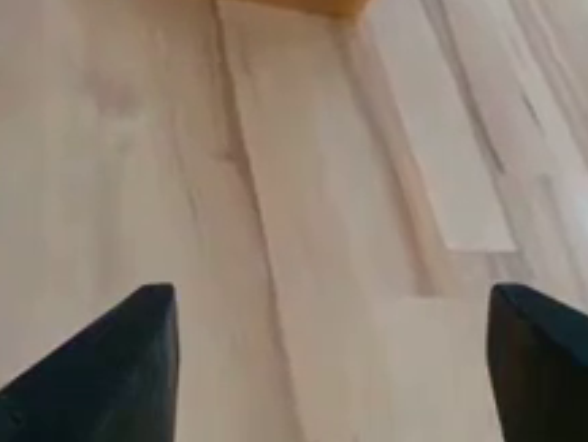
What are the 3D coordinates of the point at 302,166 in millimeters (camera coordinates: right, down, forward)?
(4, -27, 423)

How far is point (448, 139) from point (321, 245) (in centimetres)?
11.4

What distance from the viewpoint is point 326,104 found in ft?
1.49

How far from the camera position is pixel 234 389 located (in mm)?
344

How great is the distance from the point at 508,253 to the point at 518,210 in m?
0.03

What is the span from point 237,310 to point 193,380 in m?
0.04

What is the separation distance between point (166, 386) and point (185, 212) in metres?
0.29

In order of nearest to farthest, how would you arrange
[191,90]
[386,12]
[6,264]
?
[6,264] < [191,90] < [386,12]

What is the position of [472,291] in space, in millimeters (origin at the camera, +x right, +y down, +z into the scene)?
(83, 32, 417)

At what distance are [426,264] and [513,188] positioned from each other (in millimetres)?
84

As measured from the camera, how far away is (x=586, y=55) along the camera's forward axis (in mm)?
566

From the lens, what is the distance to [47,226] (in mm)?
355

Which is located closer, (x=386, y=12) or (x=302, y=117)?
(x=302, y=117)

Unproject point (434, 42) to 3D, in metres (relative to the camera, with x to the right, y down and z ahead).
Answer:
(0.083, -0.106, 0.518)

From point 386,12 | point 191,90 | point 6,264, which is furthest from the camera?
point 386,12

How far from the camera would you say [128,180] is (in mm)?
382

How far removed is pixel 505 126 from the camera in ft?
1.63

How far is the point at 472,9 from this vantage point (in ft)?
1.81

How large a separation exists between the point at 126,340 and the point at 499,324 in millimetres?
46

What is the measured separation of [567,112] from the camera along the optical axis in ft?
1.72

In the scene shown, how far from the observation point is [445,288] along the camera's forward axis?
1.351ft

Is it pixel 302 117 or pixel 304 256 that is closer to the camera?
pixel 304 256
